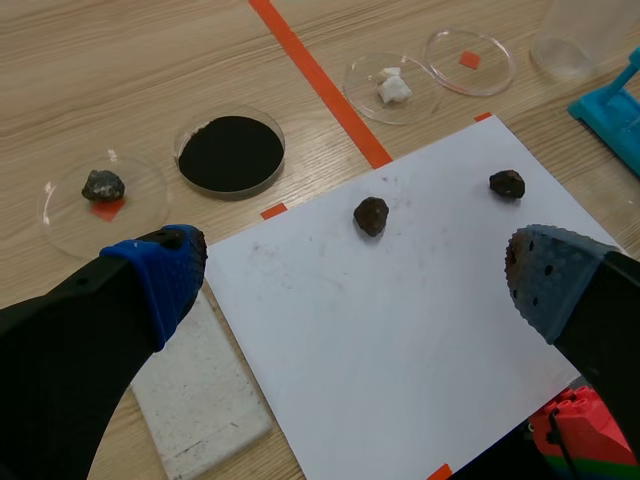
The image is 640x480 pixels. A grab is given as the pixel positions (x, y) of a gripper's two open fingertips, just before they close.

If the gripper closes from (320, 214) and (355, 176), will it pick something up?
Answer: No

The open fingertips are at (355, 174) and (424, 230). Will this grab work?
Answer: No

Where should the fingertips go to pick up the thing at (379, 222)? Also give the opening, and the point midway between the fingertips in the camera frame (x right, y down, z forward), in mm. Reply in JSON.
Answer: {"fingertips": [[340, 208], [398, 229]], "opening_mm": 47, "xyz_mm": [35, -22, 304]}

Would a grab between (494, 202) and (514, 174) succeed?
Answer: Yes

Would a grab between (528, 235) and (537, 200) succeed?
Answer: No

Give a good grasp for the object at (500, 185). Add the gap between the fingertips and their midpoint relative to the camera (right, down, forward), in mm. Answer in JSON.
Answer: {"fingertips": [[481, 209], [524, 167]], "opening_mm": 63, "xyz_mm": [150, -50, 327]}

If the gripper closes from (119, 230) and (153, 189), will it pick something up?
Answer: No

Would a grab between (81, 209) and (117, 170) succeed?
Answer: Yes

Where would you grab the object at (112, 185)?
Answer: [[75, 211], [136, 177]]

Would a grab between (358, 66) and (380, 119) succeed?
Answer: No

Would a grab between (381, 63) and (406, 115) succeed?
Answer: Yes

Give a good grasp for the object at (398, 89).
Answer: [[364, 91], [415, 87]]

